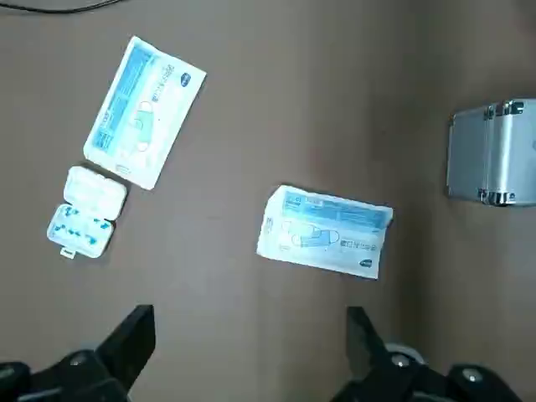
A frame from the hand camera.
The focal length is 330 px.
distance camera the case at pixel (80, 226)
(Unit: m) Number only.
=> 0.625
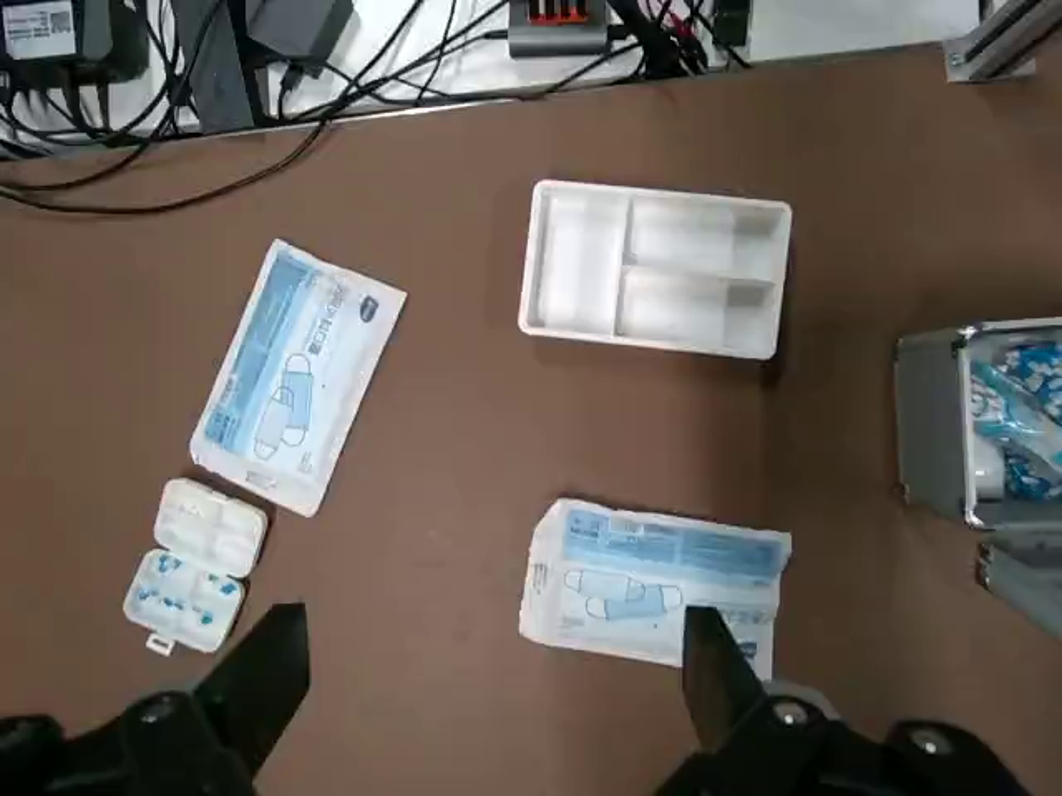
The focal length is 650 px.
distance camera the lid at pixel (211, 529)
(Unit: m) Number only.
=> 0.648
